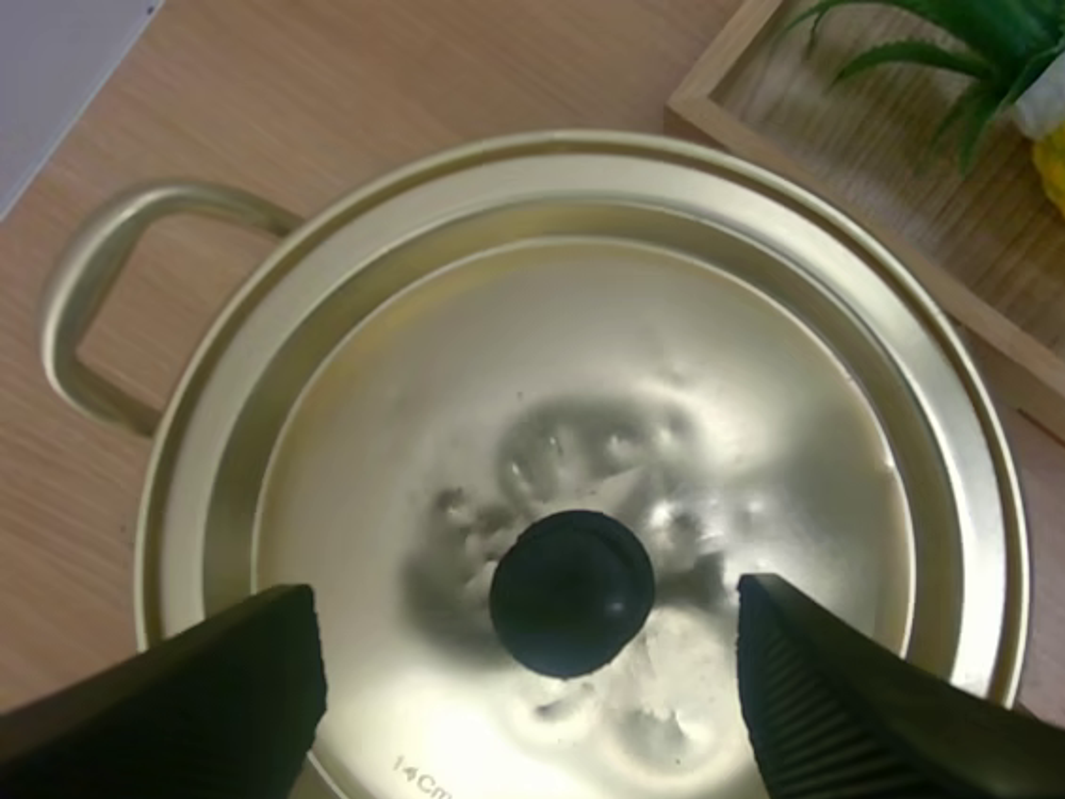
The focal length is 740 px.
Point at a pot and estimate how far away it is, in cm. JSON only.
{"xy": [630, 328], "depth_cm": 14.4}
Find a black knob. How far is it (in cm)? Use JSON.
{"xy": [572, 588], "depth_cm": 11.3}
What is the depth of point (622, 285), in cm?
14.5
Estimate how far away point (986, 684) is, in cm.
14.0
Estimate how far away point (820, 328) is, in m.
0.144
